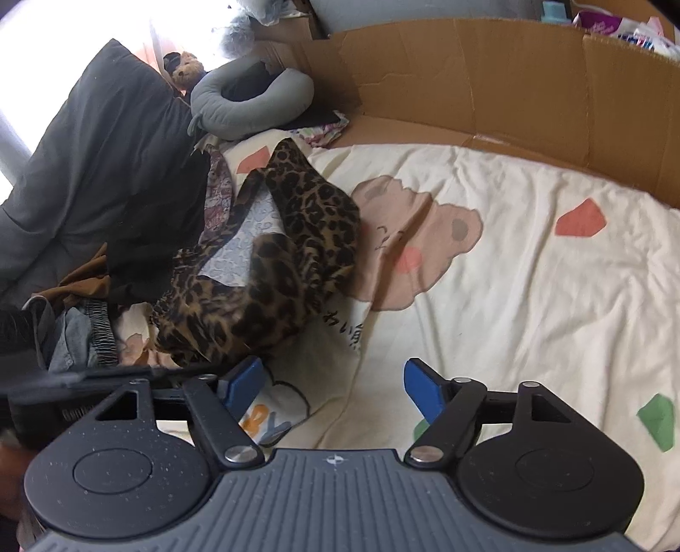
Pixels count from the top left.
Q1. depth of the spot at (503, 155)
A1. 39.7 centimetres.

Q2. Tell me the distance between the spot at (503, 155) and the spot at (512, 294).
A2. 25.0 centimetres.

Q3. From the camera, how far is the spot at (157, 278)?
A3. 44.1 centimetres.

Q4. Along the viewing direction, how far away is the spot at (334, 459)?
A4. 5.7 centimetres.

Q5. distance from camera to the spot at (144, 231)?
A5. 47.2 centimetres.

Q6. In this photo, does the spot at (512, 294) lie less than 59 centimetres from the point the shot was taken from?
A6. Yes.

